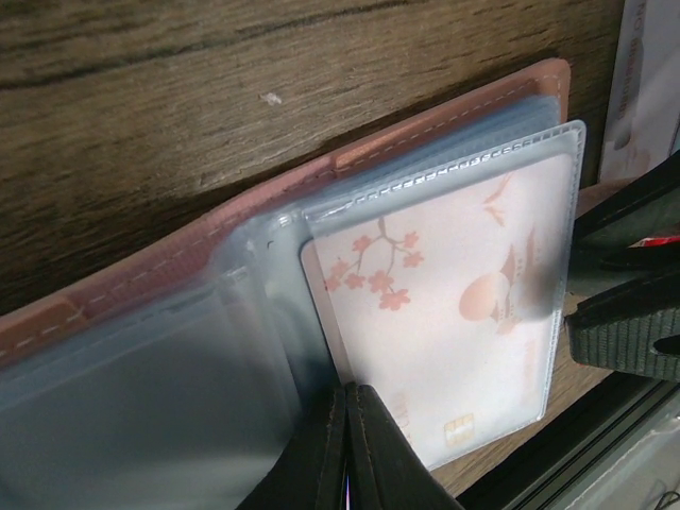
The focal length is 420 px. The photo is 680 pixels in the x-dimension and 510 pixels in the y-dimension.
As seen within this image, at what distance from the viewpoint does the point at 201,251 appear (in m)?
0.059

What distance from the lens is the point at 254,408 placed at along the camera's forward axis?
0.228 feet

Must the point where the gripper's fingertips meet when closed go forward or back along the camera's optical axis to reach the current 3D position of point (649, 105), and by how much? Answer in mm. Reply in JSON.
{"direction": "forward", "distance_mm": 19}

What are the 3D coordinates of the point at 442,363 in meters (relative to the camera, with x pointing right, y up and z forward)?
(0.023, -0.024, 0.097)

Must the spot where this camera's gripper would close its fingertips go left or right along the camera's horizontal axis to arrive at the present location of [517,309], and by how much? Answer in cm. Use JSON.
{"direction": "right", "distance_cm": 4.0}

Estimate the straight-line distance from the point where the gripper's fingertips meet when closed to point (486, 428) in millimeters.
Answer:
49

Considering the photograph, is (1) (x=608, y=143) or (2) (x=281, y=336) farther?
(1) (x=608, y=143)

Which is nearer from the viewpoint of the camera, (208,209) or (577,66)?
(208,209)

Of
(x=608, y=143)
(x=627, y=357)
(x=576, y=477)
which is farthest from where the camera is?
(x=576, y=477)

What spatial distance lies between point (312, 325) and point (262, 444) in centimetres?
2.3

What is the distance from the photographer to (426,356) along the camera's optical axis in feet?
0.306

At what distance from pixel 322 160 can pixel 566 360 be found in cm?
14.7

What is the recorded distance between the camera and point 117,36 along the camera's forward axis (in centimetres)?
4.9

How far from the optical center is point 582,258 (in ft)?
0.334

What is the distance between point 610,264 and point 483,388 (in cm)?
4.4

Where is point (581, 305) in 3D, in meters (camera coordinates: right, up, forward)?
(0.050, -0.010, 0.087)

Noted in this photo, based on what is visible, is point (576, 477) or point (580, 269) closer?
point (580, 269)

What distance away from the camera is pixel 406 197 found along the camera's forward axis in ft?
0.233

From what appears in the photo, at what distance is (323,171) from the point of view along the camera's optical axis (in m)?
0.069

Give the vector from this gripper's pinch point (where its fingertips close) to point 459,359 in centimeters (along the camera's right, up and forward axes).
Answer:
(2.7, 1.1, 0.3)

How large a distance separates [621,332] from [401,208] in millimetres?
52

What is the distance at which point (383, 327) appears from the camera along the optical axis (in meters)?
0.084

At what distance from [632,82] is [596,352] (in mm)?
70

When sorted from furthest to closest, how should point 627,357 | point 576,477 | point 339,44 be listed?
point 576,477
point 627,357
point 339,44

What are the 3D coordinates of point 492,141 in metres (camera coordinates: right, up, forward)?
(0.027, 0.021, 0.076)

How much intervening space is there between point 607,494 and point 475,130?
1.134 feet

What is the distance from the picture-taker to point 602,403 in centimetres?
23.1
